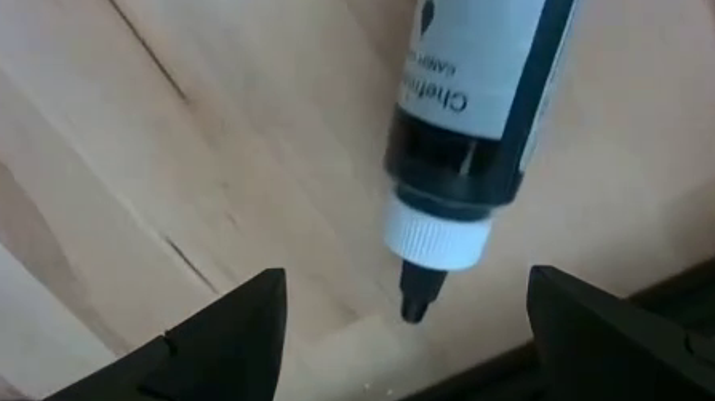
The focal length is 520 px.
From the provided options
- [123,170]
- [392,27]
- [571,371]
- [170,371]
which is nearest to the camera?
[170,371]

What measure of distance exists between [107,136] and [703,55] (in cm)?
16.2

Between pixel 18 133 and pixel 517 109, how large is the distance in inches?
5.49

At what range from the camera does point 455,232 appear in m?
0.12

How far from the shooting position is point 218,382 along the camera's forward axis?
0.07m

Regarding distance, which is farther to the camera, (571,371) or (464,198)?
(464,198)

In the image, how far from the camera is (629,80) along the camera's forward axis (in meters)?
0.13

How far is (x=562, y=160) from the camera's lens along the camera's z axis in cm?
14.4

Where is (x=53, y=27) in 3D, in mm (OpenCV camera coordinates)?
(-81, -46, 140)

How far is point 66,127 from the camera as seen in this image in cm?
15.1

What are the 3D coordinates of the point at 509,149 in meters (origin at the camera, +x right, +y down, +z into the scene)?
(0.033, -0.011, 0.113)

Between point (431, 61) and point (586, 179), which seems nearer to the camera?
point (431, 61)

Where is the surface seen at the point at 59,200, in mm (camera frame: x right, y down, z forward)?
(-91, 0, 161)

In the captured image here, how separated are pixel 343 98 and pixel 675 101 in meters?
0.09

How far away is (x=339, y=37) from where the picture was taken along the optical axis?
135 millimetres

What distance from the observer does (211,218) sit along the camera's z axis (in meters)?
0.16

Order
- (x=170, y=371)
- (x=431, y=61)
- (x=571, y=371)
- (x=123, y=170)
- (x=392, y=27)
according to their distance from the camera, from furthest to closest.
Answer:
(x=123, y=170)
(x=392, y=27)
(x=431, y=61)
(x=571, y=371)
(x=170, y=371)

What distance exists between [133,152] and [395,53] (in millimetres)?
81

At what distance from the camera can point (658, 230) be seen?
5.92 inches

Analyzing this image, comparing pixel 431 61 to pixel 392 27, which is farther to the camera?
pixel 392 27

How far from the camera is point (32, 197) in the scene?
0.529 feet

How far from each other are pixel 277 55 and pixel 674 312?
0.445 feet

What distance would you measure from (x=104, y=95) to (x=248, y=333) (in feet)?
0.32
